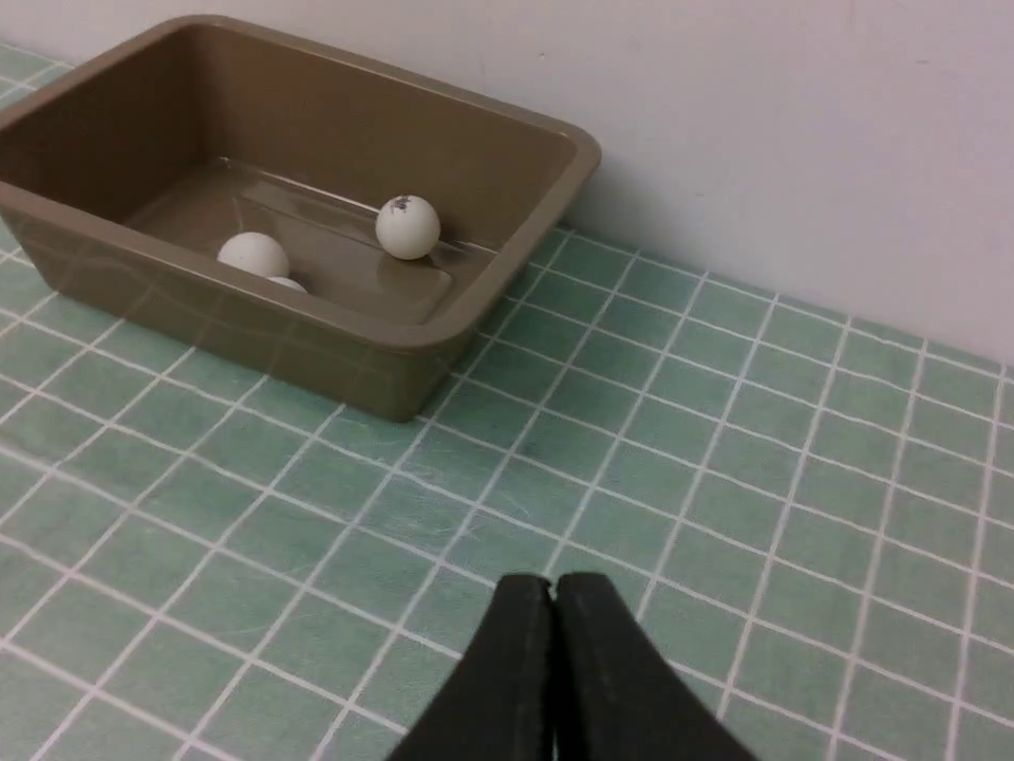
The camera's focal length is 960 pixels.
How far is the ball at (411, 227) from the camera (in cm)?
61.5
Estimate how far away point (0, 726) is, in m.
0.388
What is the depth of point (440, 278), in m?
0.614
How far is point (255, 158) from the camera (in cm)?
66.9
